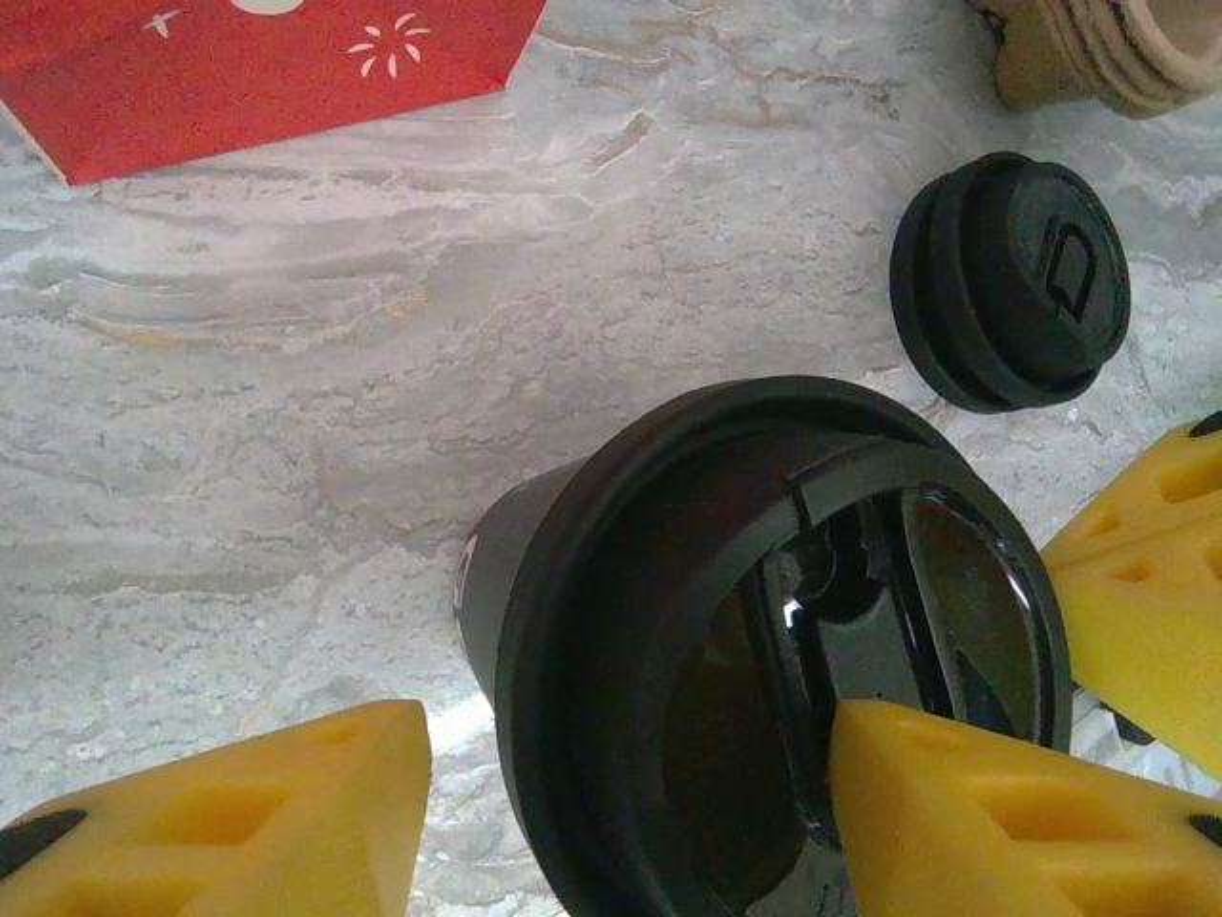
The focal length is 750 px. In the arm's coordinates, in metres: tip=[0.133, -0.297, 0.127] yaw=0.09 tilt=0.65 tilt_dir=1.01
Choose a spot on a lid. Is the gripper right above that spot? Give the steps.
Lid: at (573, 631)
Going straight down, the gripper lands at: (630, 741)
Offset right in the image ≈ -0.004 m
Offset up in the image ≈ 0.012 m
Image right, in the arm's axes = (cos(yaw), sin(yaw)) = (cos(0.09), sin(0.09)) = (0.996, 0.090)
Image up, in the arm's axes = (-sin(yaw), cos(yaw)) = (-0.090, 0.996)
Move = offset right · image right + offset up · image up = -0.004 · (0.996, 0.090) + 0.012 · (-0.090, 0.996) = (-0.005, 0.012) m
New position = tip + move = (0.133, -0.297) + (-0.005, 0.012) = (0.128, -0.285) m
Distance to move = √((-0.005)² + 0.012²) = 0.013 m
Lined up (within 0.02 m)? 0.013 < 0.02, so yes
